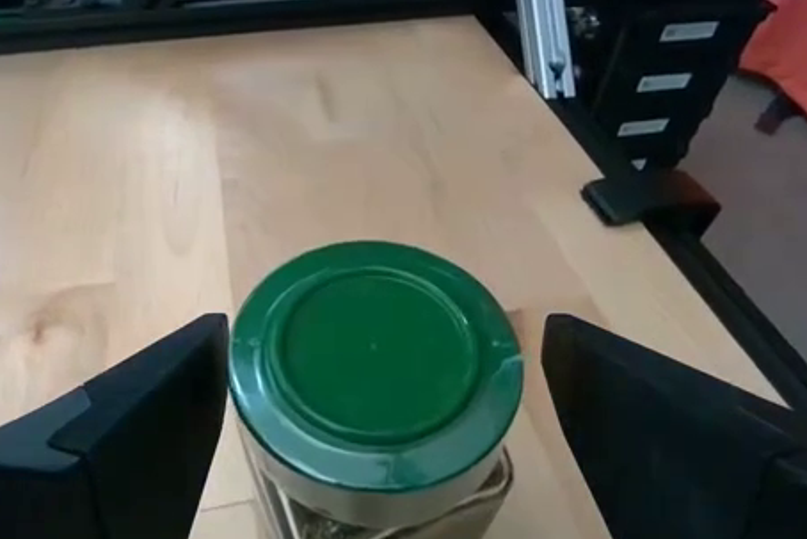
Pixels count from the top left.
The frame rails at (543, 2): how do the jaws need to move on all three axes to get there? Roughly is fine. Spell it out. Eleven centimetres right / eight centimetres up / twenty-seven centimetres forward.
